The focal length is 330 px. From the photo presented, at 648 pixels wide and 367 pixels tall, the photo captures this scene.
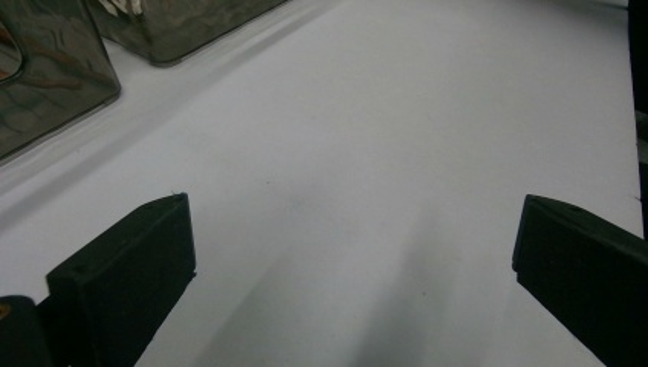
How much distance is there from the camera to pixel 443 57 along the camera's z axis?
0.799 feet

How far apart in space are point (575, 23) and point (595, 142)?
17.7 cm

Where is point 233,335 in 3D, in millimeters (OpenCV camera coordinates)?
(-31, 52, 113)

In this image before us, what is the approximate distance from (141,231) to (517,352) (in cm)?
13.1

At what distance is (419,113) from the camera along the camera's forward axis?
0.199 meters

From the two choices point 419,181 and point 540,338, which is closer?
point 540,338

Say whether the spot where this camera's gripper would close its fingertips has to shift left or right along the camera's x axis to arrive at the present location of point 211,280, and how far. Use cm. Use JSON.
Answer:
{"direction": "left", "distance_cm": 5.2}

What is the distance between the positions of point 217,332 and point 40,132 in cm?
12.4

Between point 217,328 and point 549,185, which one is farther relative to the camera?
point 549,185

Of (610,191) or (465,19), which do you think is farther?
(465,19)

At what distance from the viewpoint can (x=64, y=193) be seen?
0.454 feet

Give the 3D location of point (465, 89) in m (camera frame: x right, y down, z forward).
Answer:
(0.094, -0.063, 0.221)

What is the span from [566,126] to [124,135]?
256mm

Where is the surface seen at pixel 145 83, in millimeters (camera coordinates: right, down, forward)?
(-100, -57, 186)

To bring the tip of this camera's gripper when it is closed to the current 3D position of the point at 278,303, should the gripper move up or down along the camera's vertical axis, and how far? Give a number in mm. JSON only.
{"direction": "down", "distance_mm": 36}

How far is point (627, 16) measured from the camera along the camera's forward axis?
334 millimetres

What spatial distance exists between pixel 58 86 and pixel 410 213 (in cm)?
16.8

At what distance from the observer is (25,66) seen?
133 millimetres

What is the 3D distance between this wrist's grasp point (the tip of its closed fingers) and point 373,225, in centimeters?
3.7

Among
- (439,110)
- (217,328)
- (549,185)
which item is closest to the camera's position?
(217,328)

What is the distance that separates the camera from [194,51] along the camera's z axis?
0.209 metres

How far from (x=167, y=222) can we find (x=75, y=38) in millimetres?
125

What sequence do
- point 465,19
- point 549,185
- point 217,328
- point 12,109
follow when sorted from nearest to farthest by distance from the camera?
point 217,328
point 12,109
point 549,185
point 465,19

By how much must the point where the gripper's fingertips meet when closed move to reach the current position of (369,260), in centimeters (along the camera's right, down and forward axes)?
(0.9, 2.4, 2.3)

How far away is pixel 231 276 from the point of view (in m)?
0.125

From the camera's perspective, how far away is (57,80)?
14.5 cm

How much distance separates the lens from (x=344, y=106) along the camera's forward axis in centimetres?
19.5
